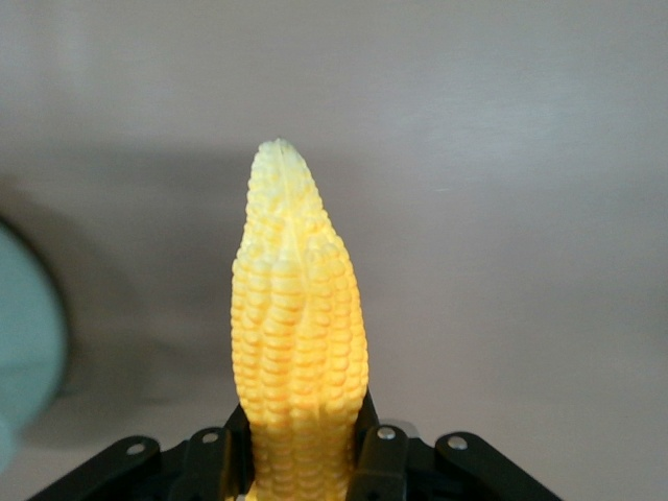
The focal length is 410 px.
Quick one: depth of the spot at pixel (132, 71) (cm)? 30.8 centimeters.
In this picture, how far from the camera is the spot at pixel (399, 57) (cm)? 29.7 centimeters.
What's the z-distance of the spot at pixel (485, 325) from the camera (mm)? 349 millimeters.
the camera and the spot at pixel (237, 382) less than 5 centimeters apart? No.
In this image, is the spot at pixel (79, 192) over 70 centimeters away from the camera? No.
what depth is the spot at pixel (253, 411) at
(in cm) 11.9 centimeters.
